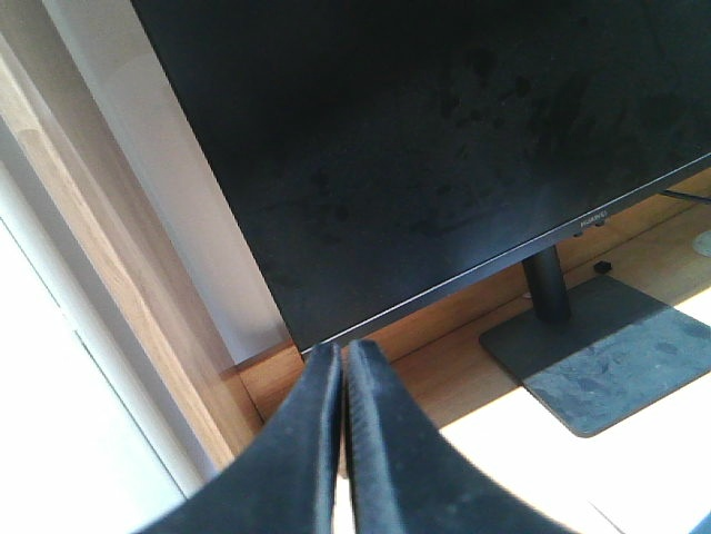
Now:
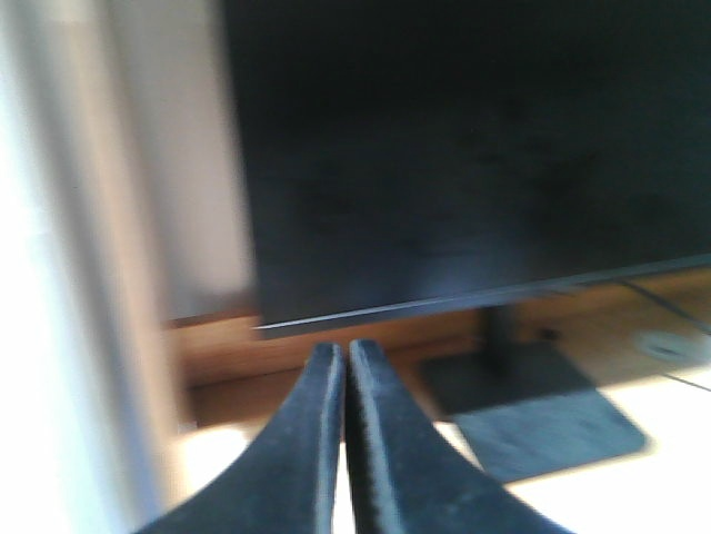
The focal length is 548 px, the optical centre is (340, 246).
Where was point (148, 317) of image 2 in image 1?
[190, 377]
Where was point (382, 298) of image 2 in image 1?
[413, 287]
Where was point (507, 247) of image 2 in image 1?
[520, 198]
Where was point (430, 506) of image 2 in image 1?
on the gripper
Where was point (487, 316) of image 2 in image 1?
[529, 269]
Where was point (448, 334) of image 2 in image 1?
[499, 298]
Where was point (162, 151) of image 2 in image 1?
[167, 213]
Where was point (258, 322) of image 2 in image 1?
[299, 347]
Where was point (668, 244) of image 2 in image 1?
[687, 141]
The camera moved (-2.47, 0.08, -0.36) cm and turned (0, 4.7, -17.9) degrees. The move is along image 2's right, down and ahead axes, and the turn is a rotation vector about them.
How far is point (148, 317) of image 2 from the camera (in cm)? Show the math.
Match in image 1: (190, 377)
Lens distortion: small
Without the rotation = (190, 377) rotated by (0, -4.7, 17.9) degrees = (107, 320)
Parallax in x = 107 - 148 = -41 px
Pixels from centre = 107 - 340 = -233 px
Depth = (focal length * move right - pixels from centre * move ahead) / parallax = (548 * (-2.47) - (-233) * (-0.36)) / (-41) = (-1353.56 - 83.88) / (-41) = -1437.44 / (-41) = 35.1 cm
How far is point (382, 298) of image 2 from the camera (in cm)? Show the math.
Match in image 1: (413, 287)
Lens distortion: small
Without the rotation = (413, 287) rotated by (0, -4.7, 17.9) degrees = (352, 300)
Parallax in x = 352 - 382 = -30 px
Pixels from centre = 352 - 340 = 12 px
Depth = (focal length * move right - pixels from centre * move ahead) / parallax = (548 * (-2.47) - 12 * (-0.36)) / (-30) = (-1353.56 - (-4.32)) / (-30) = -1349.24 / (-30) = 45.0 cm
